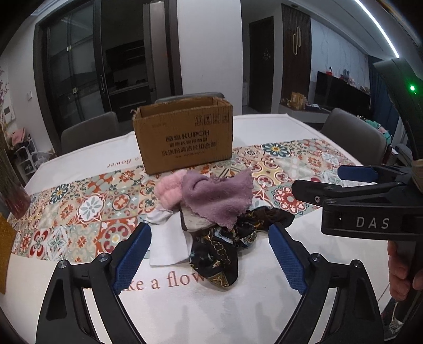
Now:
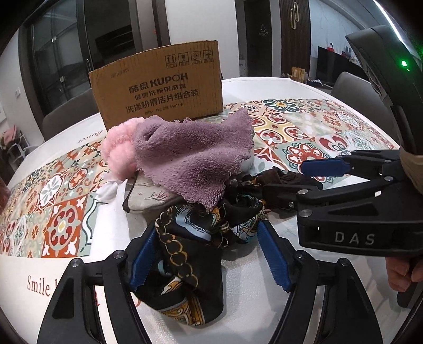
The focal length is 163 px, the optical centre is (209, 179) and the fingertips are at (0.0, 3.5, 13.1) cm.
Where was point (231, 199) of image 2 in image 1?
[239, 224]
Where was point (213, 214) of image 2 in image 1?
[233, 232]
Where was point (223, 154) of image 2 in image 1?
[237, 203]
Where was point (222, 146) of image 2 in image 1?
[237, 197]
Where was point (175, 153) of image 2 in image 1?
[210, 199]
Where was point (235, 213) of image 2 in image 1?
[242, 232]
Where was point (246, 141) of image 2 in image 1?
[249, 194]
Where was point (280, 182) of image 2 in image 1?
[265, 216]
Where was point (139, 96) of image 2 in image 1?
[173, 144]
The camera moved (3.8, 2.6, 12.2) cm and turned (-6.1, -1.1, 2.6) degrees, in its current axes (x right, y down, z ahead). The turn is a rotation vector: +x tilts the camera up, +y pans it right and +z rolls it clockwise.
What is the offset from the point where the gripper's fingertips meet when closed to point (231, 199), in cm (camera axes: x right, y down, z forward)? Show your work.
Same point in image 1: (239, 224)
Lens distortion: too large to triangulate
Estimated depth ≈ 13.7 cm
Right of the camera = (x - centre x) · depth / focal length = (231 - 209) · 13.7 / 163 = 1.8 cm
Down from the camera = (y - centre y) · depth / focal length = (199 - 179) · 13.7 / 163 = 1.7 cm
From the fingertips = (right, down, depth) - fingertips = (1.8, 1.7, 13.7) - (0.0, 3.5, 13.1) = (1.8, -1.8, 0.6) cm
Between the fingers? maybe
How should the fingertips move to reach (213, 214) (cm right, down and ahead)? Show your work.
Same point in image 1: (233, 232)
Lens distortion: too large to triangulate
Estimated depth ≈ 11.1 cm
Right of the camera = (x - centre x) · depth / focal length = (213 - 209) · 11.1 / 163 = 0.3 cm
Down from the camera = (y - centre y) · depth / focal length = (214 - 179) · 11.1 / 163 = 2.4 cm
From the fingertips = (right, down, depth) - fingertips = (0.3, 2.4, 11.1) - (0.0, 3.5, 13.1) = (0.3, -1.1, -2.0) cm
Between the fingers? maybe
